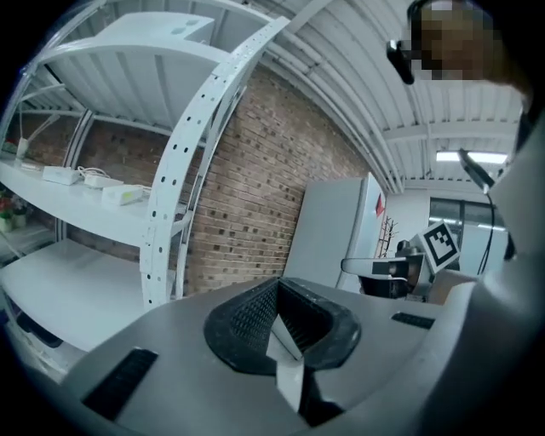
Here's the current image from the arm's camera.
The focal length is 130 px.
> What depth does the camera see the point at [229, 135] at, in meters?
0.800 meters
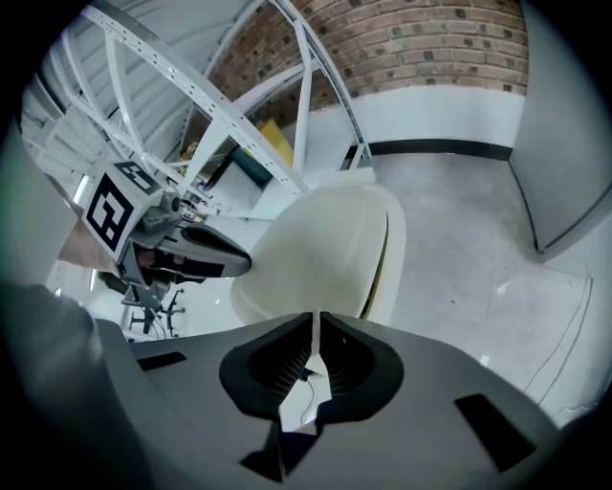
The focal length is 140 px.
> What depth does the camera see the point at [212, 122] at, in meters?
0.227 meters
